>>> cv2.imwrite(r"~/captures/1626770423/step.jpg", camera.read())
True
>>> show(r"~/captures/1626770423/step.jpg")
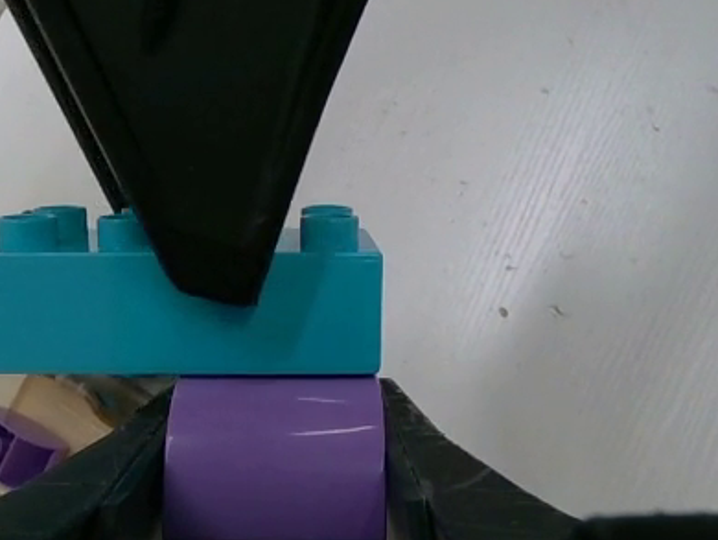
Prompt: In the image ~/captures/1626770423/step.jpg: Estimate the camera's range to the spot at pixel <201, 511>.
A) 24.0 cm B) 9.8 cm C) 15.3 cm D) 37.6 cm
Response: B

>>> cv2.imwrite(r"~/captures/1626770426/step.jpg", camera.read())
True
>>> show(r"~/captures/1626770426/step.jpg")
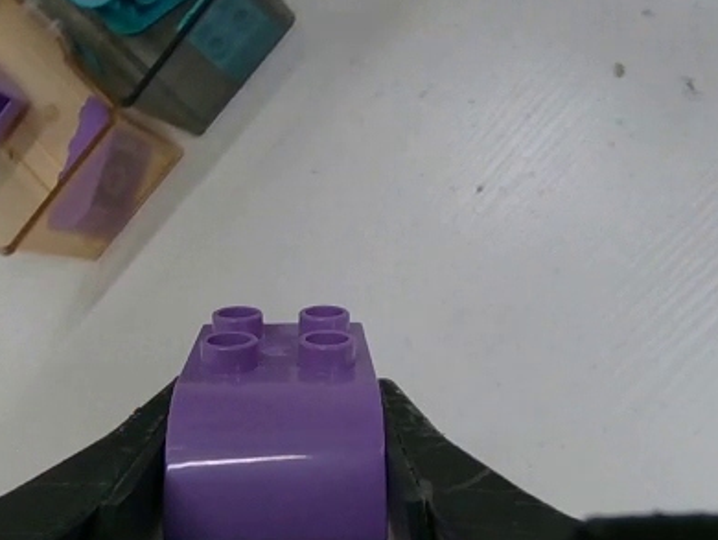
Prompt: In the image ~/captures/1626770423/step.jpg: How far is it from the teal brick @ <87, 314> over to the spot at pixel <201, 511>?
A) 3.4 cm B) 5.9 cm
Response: A

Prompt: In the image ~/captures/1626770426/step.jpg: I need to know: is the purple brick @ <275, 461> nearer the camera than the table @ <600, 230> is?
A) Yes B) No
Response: A

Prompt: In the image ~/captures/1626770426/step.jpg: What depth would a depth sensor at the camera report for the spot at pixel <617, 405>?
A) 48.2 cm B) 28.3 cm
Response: B

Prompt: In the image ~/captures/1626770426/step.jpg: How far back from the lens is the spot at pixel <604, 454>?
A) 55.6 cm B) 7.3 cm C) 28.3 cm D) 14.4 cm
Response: C

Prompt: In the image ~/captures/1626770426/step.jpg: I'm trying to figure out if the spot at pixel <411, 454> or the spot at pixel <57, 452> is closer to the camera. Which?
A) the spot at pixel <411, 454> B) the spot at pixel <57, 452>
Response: A

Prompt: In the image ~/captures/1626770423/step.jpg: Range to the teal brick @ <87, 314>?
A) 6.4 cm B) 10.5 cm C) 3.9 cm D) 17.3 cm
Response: B

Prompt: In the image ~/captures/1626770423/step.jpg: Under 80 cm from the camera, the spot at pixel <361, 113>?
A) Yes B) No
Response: A

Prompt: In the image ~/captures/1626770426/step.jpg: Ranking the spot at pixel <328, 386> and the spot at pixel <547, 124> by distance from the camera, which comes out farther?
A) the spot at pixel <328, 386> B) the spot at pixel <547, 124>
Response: B

